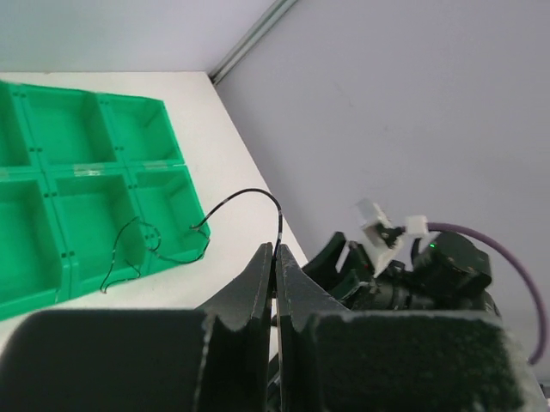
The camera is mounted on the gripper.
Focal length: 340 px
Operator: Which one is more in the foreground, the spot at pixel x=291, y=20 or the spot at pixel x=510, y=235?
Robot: The spot at pixel x=510, y=235 is nearer the lens.
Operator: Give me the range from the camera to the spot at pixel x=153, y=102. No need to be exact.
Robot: Around 0.66 meters.
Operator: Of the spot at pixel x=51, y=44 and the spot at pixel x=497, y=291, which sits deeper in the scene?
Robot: The spot at pixel x=497, y=291 lies farther out.
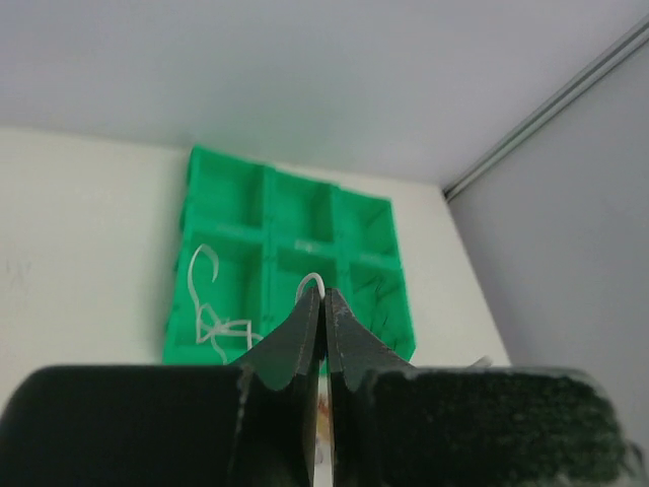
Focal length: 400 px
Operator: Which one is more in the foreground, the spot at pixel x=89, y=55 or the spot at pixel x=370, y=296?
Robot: The spot at pixel x=89, y=55 is nearer the lens.
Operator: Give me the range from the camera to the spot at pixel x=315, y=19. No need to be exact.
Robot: Around 0.52 meters.
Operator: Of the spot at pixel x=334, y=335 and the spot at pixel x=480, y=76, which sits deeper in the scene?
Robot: The spot at pixel x=480, y=76 lies farther out.
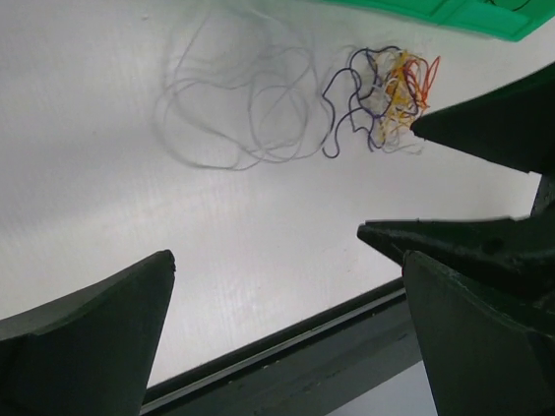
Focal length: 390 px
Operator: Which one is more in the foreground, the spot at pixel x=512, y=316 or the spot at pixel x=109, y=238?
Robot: The spot at pixel x=512, y=316 is nearer the lens.
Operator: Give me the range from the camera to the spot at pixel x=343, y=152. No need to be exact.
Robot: Around 0.37 meters.
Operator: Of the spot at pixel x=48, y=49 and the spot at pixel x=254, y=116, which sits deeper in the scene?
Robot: The spot at pixel x=254, y=116 lies farther out.
